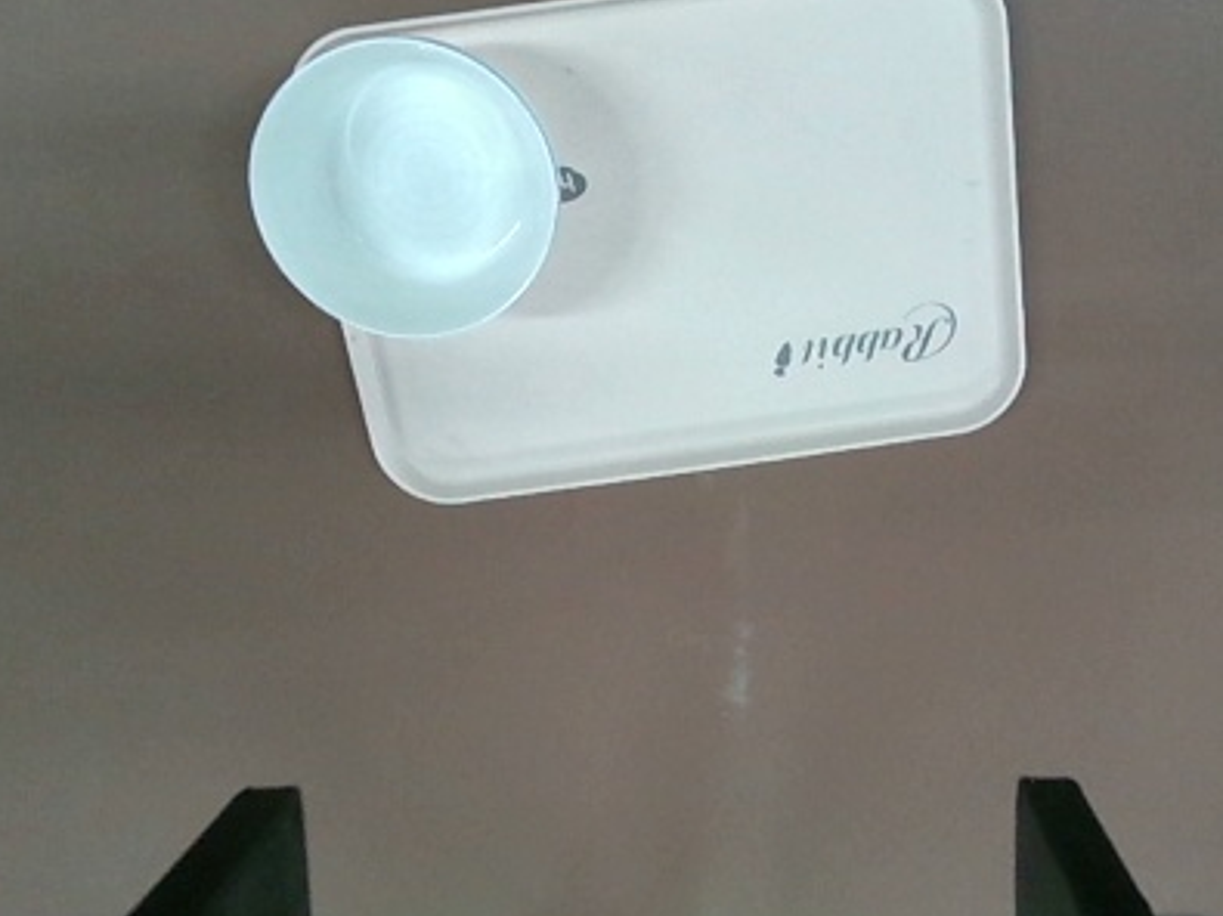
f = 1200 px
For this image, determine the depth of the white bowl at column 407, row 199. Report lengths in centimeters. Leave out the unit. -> 51.0
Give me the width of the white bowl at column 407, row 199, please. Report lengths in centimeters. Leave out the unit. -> 11.8
